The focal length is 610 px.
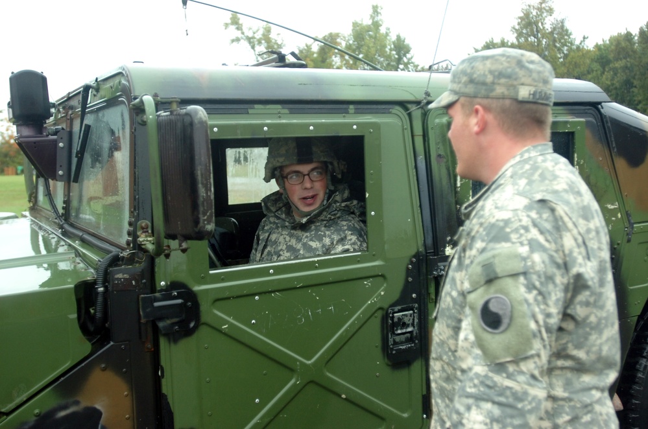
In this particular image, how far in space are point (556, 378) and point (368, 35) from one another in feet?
45.7

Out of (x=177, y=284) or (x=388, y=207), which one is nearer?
(x=177, y=284)

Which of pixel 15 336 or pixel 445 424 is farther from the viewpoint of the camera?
pixel 15 336

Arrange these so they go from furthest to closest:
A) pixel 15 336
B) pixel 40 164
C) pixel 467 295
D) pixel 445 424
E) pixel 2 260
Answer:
1. pixel 40 164
2. pixel 2 260
3. pixel 15 336
4. pixel 445 424
5. pixel 467 295

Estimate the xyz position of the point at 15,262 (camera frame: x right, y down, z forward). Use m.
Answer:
(-1.17, 0.18, 2.29)

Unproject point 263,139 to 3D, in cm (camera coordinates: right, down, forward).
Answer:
(-33, -41, 330)

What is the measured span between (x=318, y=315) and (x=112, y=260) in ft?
2.58

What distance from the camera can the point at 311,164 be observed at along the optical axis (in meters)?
2.88

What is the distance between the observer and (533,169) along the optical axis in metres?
1.33

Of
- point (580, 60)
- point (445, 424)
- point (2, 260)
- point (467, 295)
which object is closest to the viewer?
point (467, 295)

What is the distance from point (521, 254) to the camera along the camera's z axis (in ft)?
3.91

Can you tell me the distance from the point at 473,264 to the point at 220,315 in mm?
1148

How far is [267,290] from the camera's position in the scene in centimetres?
223

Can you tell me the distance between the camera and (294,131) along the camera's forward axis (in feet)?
7.44

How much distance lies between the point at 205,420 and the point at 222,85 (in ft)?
3.93

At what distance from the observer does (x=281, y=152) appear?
9.19ft

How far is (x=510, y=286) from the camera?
46.3 inches

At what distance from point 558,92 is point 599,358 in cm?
182

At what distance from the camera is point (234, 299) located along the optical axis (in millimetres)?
2174

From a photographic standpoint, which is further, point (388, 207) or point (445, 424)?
point (388, 207)

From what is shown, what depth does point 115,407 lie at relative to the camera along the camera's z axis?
80.5 inches

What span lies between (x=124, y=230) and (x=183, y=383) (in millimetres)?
593

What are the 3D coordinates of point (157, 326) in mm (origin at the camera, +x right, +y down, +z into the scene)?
(-571, 385, 2076)
